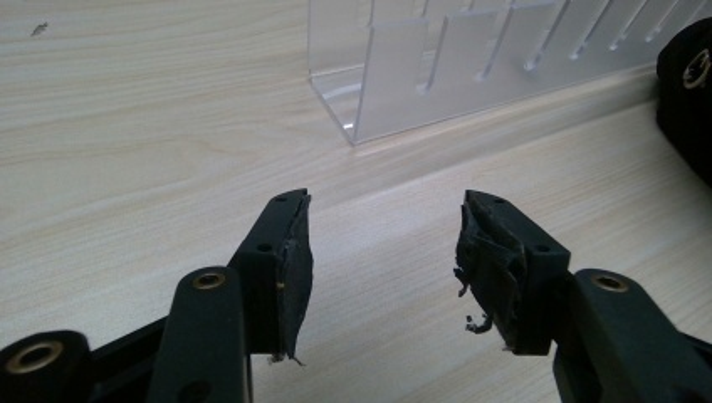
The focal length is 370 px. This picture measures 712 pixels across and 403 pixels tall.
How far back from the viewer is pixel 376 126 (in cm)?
19.4

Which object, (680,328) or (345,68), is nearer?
(680,328)

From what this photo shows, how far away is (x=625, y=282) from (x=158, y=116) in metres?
0.215

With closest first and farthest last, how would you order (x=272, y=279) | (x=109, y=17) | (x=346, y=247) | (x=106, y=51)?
(x=272, y=279)
(x=346, y=247)
(x=106, y=51)
(x=109, y=17)

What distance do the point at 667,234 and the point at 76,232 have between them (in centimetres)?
28.5

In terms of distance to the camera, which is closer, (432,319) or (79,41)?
(432,319)

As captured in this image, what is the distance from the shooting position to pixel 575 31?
205mm

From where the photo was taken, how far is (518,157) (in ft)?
0.695

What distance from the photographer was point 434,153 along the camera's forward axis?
20.5cm

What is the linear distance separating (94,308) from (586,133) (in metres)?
0.278

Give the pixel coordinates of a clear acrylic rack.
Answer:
(471, 69)

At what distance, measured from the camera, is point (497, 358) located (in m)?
0.143

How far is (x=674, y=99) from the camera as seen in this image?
0.232 metres

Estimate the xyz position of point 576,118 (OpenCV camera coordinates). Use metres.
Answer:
(0.146, -0.055, 0.240)

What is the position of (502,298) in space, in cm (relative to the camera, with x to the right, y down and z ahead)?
(3.3, 2.2, 8.2)

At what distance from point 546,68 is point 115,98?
0.832 ft

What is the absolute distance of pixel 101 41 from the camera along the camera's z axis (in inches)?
9.14

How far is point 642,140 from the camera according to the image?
23.5cm
